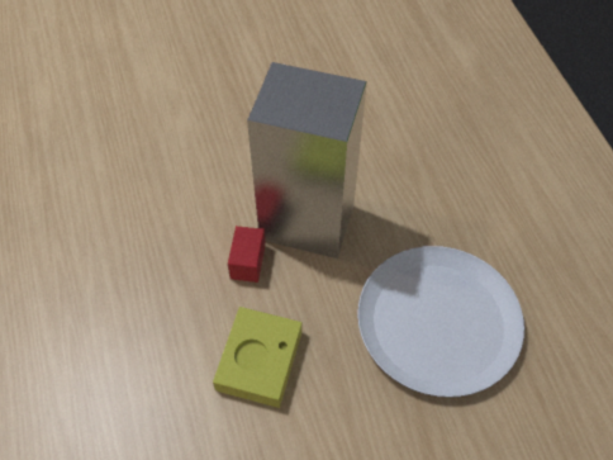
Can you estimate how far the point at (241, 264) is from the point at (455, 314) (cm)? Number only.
20
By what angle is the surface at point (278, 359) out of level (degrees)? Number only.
0
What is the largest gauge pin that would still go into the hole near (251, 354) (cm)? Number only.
3
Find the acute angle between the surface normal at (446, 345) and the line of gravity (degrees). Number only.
0
